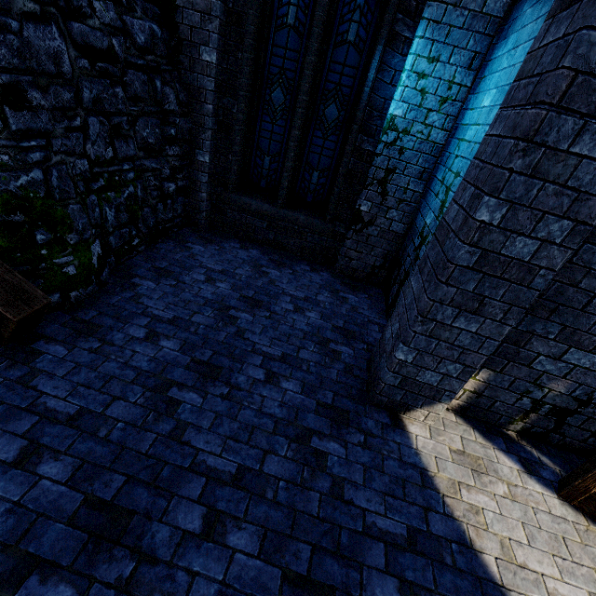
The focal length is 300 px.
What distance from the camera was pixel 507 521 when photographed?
108 inches

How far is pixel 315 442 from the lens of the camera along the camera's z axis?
292 centimetres

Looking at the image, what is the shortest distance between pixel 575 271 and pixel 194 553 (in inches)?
147

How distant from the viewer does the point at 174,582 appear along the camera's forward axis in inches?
74.7

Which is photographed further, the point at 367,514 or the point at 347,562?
the point at 367,514

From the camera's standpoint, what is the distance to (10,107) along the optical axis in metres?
2.70

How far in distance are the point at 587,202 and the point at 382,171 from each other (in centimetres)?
328

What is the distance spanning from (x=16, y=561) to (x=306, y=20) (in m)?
6.88

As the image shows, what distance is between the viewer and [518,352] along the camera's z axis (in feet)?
10.1

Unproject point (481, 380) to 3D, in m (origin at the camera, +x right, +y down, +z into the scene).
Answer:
(2.07, 0.93, 3.35)

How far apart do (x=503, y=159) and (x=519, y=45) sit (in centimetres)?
235

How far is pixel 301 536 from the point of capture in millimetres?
2258

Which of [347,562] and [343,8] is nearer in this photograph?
[347,562]

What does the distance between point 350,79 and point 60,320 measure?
5510 mm

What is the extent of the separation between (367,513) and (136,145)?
5.39 m

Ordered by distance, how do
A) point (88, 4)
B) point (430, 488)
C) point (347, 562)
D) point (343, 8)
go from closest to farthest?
point (347, 562)
point (430, 488)
point (88, 4)
point (343, 8)

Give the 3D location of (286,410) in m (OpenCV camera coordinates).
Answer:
(-0.12, 1.18, 3.14)

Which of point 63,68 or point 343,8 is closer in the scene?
point 63,68

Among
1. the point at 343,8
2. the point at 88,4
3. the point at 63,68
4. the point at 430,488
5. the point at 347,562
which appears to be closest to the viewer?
the point at 347,562

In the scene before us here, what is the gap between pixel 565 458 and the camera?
3.51 metres

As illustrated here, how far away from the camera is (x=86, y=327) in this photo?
11.2ft

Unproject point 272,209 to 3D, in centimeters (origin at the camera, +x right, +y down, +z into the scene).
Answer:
(-50, -174, 582)

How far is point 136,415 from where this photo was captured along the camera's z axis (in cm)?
271
